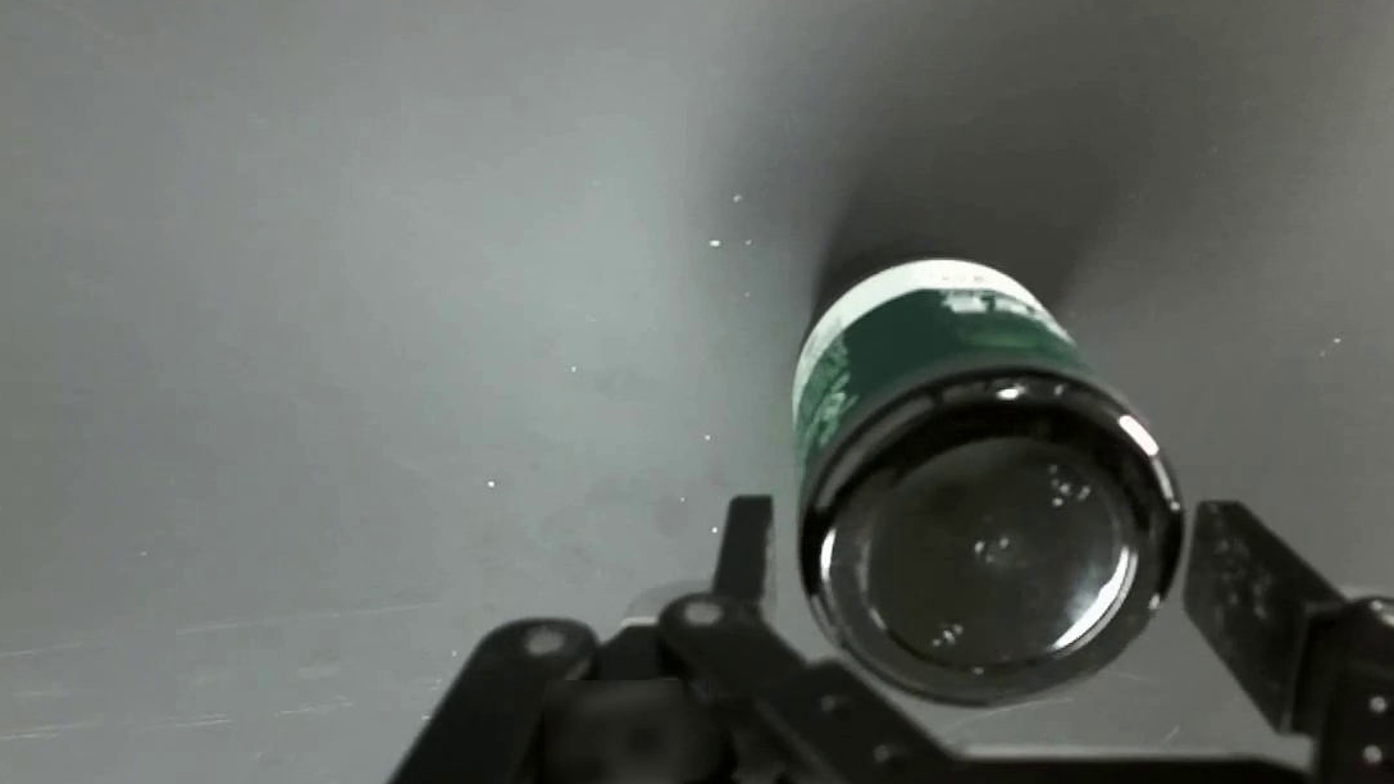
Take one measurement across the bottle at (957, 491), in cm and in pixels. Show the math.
True span ~ 5.9 cm
Opposite edges: (813, 612), (1093, 378)
Span in the image = sqrt((1093 - 813)**2 + (612 - 378)**2) = 365 px
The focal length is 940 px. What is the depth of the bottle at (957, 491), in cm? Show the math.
Distance from the camera = focal length * true span / span in the image = 940 * 5.9 / 365 = 15.2 cm
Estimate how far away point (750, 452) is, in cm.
27.1
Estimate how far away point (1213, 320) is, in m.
0.262
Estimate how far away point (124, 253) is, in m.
0.239
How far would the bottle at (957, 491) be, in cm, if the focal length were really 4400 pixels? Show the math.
Distance from the camera = focal length * true span / span in the image = 4400 * 5.9 / 365 = 71.1 cm
